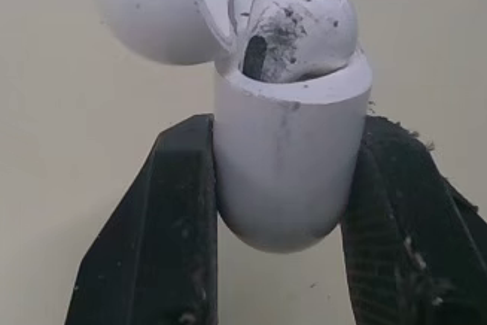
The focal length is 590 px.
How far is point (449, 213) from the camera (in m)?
0.07
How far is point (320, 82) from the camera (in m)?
0.07
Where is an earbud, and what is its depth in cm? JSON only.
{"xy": [304, 21], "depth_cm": 7.0}
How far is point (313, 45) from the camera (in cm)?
7.0
